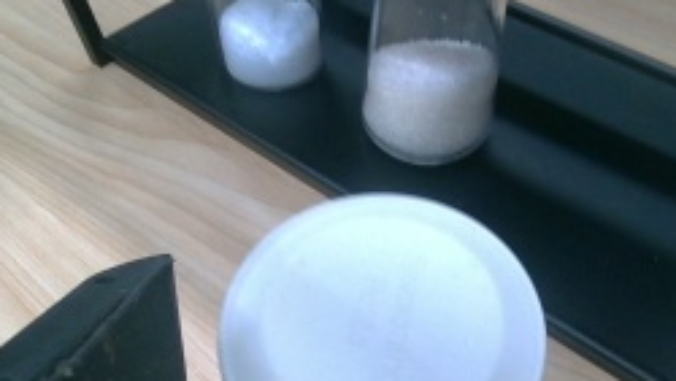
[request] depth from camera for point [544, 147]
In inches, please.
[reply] roughly 11.6in
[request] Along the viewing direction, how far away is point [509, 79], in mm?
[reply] roughly 332mm
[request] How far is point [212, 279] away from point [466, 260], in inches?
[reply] roughly 7.0in
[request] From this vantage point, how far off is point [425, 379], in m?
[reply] roughly 0.089m
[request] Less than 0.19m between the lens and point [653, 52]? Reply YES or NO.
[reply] NO
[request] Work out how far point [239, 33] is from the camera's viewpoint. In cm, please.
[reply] roughly 30.6cm
